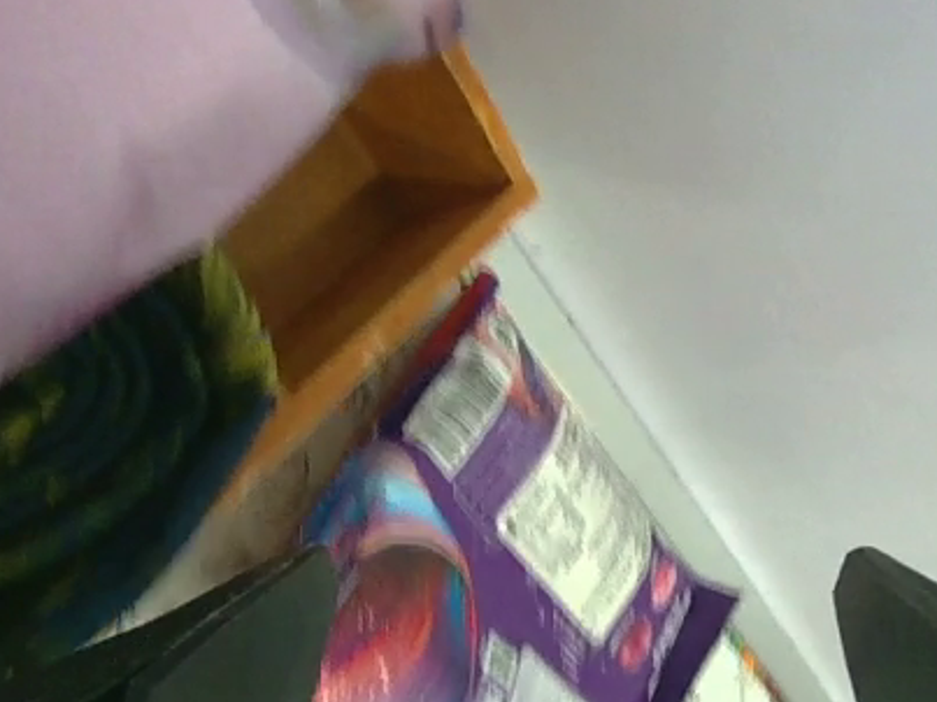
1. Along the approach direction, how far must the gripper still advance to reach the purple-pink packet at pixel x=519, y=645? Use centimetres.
3.7 centimetres
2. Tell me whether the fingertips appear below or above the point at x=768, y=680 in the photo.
Above
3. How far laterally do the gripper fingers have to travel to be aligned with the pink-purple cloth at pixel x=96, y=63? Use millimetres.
60 millimetres left
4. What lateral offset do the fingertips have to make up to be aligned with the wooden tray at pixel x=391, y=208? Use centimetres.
5.4 centimetres left
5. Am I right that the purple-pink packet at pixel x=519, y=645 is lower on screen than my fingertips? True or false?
True
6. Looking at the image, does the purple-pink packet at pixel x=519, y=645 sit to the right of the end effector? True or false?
False
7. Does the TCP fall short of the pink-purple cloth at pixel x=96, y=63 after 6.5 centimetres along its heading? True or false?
False
